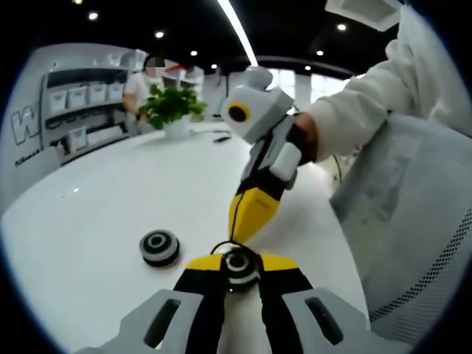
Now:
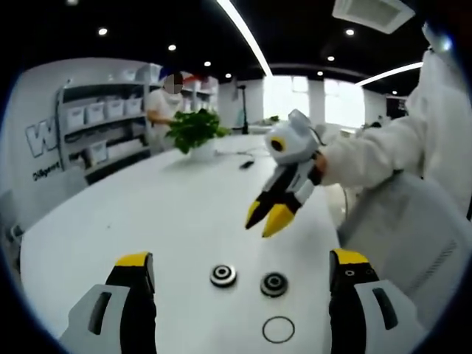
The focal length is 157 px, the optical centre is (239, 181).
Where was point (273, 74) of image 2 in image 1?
[260, 66]
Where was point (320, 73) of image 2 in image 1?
[308, 67]
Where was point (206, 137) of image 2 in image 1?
[180, 112]
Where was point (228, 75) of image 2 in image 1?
[214, 66]
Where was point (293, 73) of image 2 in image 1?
[281, 66]
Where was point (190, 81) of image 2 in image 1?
[175, 70]
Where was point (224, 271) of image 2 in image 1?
[160, 240]
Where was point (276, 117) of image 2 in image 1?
hidden
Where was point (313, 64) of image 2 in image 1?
[301, 58]
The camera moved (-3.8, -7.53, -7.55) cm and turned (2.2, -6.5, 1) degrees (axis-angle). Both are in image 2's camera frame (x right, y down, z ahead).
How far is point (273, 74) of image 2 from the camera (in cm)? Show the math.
Match in image 1: (260, 66)
Lens distortion: too large to triangulate
Depth by eye: about 441.7 cm
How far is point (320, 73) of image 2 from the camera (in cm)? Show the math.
Match in image 1: (308, 67)
Lens distortion: too large to triangulate
Depth by eye: about 381.0 cm
